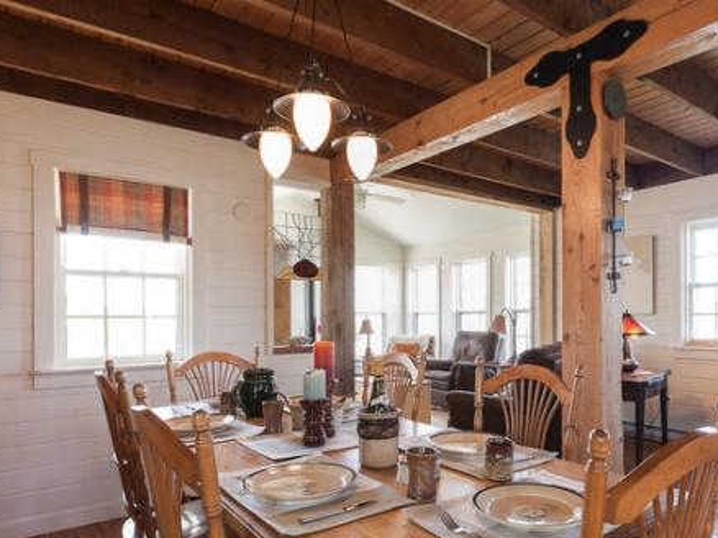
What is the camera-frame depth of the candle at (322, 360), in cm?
206.4
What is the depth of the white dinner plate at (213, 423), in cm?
200.0
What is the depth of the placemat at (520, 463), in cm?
155.7
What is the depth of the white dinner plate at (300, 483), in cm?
135.1
